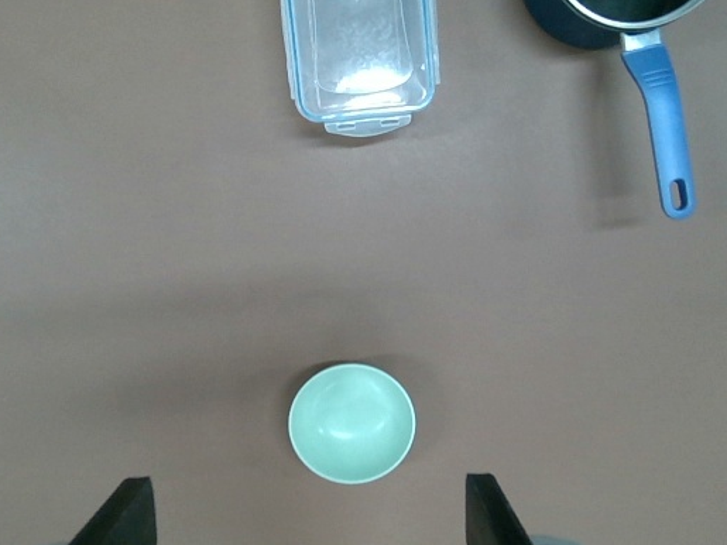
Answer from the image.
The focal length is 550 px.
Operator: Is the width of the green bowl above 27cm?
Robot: nope
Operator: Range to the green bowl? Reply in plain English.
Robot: Maybe 61.9cm.
